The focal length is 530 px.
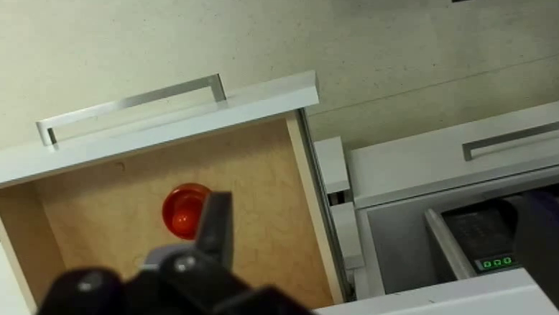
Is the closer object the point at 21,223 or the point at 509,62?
the point at 21,223

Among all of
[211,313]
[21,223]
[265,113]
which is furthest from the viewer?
[21,223]

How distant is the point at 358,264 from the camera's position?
76.6 cm

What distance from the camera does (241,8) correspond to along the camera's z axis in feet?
4.619

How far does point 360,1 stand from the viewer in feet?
4.488

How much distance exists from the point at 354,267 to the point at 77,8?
3.576 ft

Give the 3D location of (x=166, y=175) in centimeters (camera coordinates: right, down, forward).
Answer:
(-15.2, 2.4, 70.7)

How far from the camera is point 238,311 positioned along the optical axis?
0.302 ft

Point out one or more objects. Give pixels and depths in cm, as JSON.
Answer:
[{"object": "open white-fronted wooden drawer", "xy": [264, 187], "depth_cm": 70.5}]

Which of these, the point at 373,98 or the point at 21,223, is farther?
the point at 373,98

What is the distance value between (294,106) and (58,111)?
3.731 feet

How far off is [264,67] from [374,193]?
1.916 ft

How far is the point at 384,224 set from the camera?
985 mm

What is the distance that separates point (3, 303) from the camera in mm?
957

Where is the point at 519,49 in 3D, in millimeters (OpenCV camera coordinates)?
(615, -278, 1361)

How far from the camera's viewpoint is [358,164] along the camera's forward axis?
3.976 feet

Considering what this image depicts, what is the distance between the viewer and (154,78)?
148.0cm

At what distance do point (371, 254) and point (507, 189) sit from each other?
1.008 ft
